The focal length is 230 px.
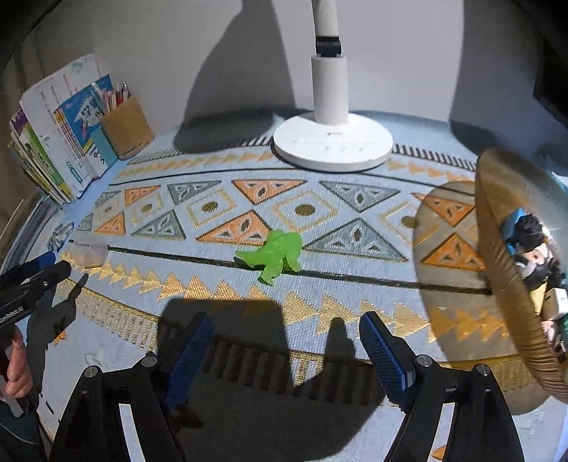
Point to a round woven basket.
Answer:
(501, 288)

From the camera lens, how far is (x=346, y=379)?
11.2cm

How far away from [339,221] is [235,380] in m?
0.15

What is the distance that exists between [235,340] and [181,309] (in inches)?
2.08

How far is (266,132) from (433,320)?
0.32 meters

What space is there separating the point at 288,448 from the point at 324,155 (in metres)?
0.26

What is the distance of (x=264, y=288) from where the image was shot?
0.16 m

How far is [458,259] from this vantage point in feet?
0.50

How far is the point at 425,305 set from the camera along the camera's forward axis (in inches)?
5.26

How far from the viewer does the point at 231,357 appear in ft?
0.42

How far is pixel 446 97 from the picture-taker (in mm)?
248

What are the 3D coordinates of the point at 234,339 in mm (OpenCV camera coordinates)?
(-34, 73, 138)

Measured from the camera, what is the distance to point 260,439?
0.09 metres

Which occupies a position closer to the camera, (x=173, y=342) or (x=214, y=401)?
(x=173, y=342)

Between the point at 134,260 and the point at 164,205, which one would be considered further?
the point at 164,205

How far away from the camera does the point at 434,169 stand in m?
0.23

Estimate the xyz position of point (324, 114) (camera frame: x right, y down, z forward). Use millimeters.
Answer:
(54, -161, 276)
